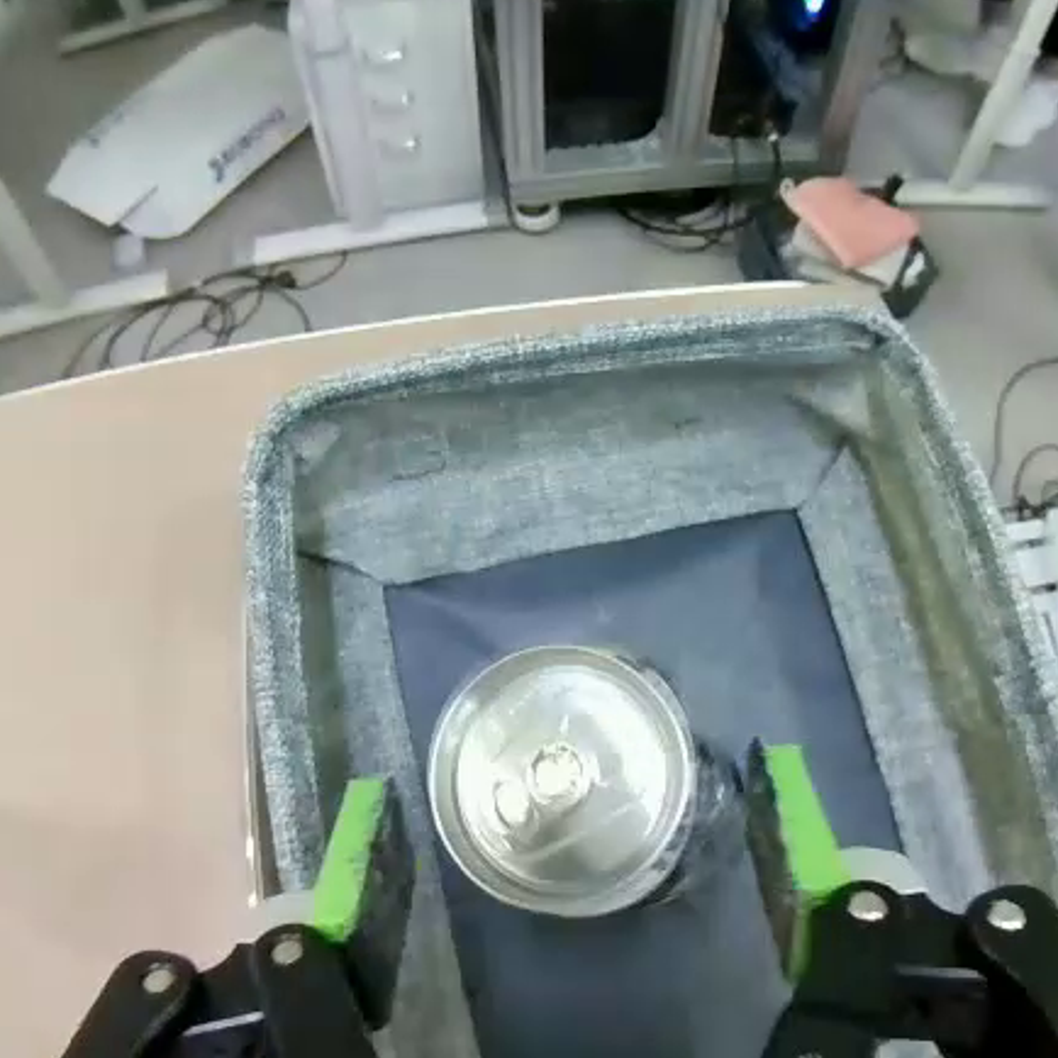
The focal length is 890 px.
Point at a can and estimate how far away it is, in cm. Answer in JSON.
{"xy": [564, 754], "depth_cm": 16.8}
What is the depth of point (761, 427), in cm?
32.5
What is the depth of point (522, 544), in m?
0.324
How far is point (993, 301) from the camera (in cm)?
137.6
